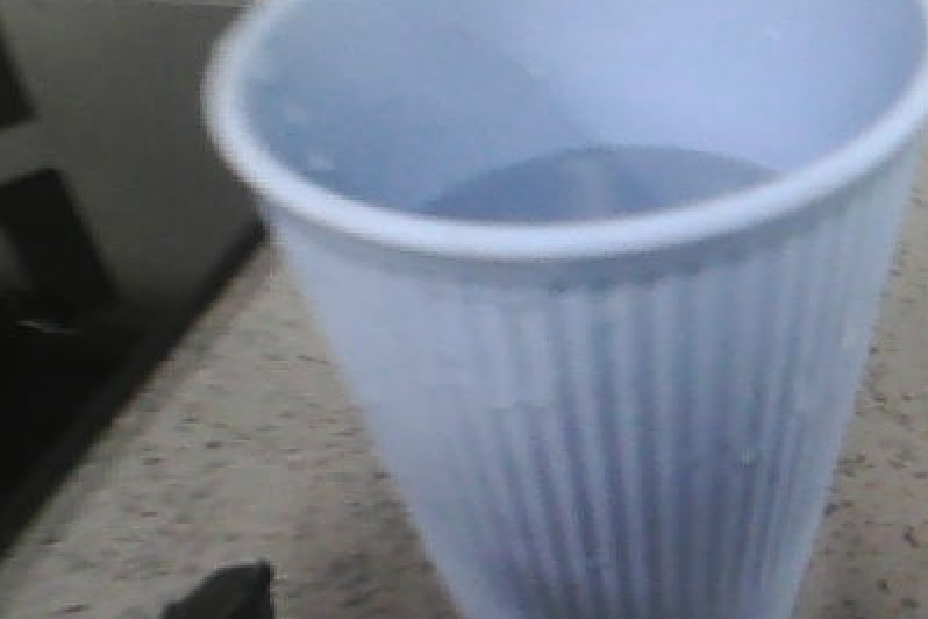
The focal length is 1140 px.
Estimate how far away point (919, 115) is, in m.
0.11
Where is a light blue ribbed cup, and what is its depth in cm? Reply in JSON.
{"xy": [601, 354], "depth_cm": 11.0}
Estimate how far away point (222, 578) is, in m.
0.10
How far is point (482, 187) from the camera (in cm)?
16.9
